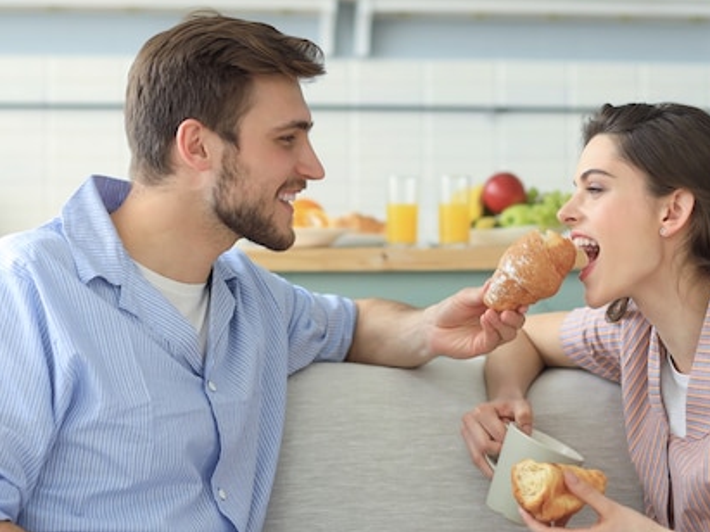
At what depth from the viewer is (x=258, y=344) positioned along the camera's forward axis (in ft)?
6.72

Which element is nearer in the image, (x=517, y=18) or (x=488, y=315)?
(x=488, y=315)

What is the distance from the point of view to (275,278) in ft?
7.34

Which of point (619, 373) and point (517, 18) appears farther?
point (517, 18)

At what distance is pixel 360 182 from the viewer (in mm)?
5716

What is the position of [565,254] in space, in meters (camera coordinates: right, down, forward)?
(0.32, -0.02, 2.06)

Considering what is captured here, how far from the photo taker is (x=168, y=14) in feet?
18.6

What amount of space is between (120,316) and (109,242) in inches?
4.5

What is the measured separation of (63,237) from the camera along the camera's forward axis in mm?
1886

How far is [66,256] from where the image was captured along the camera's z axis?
1.85 meters

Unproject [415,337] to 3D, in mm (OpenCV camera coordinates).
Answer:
(97, 116, 2189)

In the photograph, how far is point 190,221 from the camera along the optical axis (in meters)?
1.99

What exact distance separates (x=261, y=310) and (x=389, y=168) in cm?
366

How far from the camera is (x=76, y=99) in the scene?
18.4ft

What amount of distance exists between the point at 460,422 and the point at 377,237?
2.33 metres

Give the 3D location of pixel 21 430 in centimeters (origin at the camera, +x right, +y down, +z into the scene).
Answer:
(-41, 20, 168)

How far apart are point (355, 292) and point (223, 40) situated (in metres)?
2.36

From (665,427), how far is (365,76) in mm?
3880

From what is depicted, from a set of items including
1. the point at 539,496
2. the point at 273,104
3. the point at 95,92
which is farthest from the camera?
the point at 95,92

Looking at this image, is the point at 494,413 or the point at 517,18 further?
the point at 517,18

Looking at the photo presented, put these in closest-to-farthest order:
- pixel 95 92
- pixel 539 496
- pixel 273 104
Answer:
pixel 539 496, pixel 273 104, pixel 95 92

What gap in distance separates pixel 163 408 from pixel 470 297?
1.78 feet

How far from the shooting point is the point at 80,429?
1.76 metres
